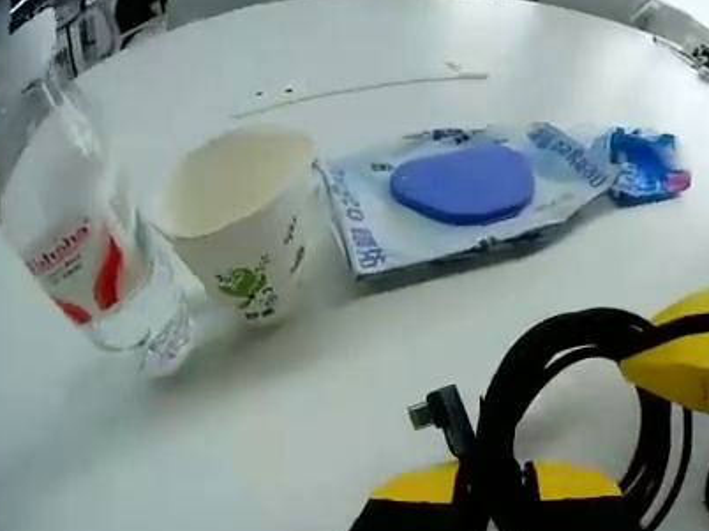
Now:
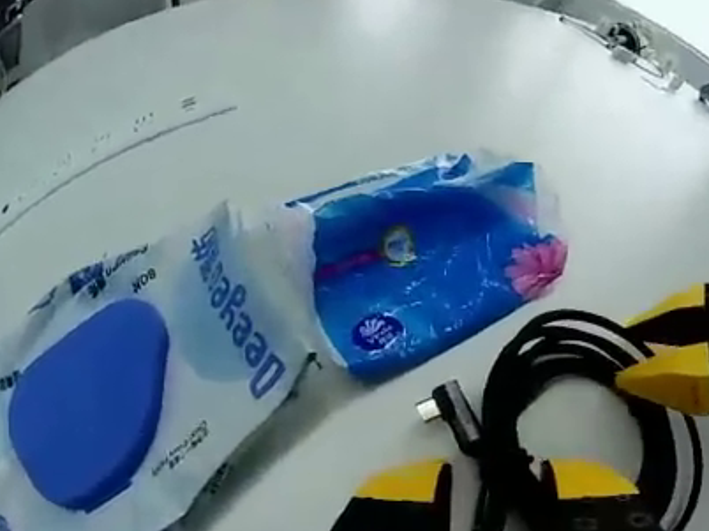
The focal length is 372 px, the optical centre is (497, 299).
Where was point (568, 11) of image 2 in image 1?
[658, 31]
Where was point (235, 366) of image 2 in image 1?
[575, 179]
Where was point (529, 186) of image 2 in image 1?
[671, 147]
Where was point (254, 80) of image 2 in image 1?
[486, 64]
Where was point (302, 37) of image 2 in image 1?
[494, 40]
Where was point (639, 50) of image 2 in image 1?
out of view
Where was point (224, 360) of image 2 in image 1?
[568, 177]
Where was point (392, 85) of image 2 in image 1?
[574, 85]
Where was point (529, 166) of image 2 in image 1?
[671, 138]
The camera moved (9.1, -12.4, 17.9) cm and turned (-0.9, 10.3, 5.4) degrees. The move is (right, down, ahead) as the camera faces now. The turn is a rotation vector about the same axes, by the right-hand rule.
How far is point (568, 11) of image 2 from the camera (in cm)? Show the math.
Match in image 1: (658, 31)
Lens distortion: too large to triangulate
Estimated depth: about 175.7 cm
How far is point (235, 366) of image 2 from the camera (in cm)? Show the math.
Match in image 1: (575, 179)
Lens distortion: too large to triangulate
Estimated depth: about 10.2 cm
